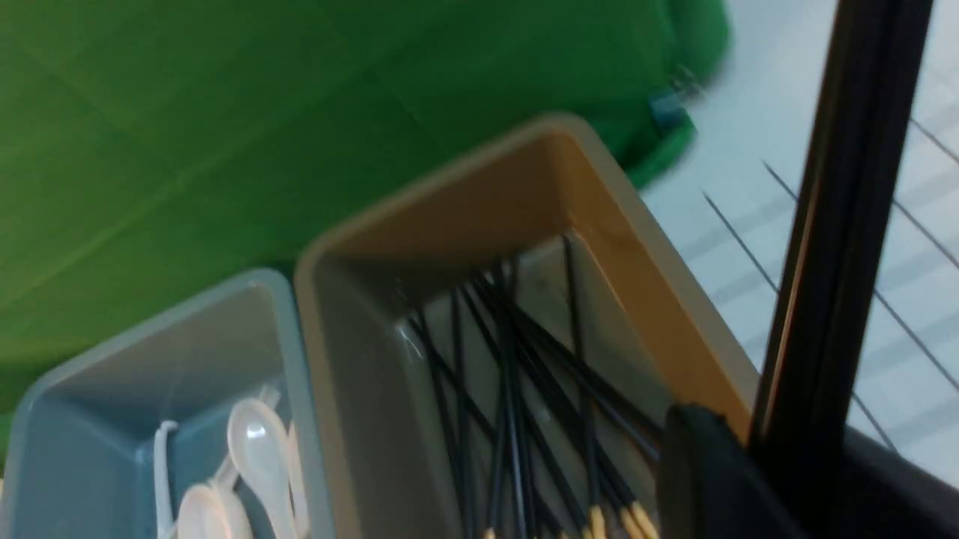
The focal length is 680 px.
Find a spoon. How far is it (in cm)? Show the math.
Pixel: (255, 425)
Endpoints: (238, 472), (288, 467)
Span in the image = √((288 − 238)² + (472 − 467)²) = 50 px
Actual span ≈ 3.3 cm
Depth = focal length × actual span / span in the image = 680 × 3.3 / 50 = 44.9 cm
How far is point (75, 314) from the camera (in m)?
0.464
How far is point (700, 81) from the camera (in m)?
0.515
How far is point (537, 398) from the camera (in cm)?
43.9
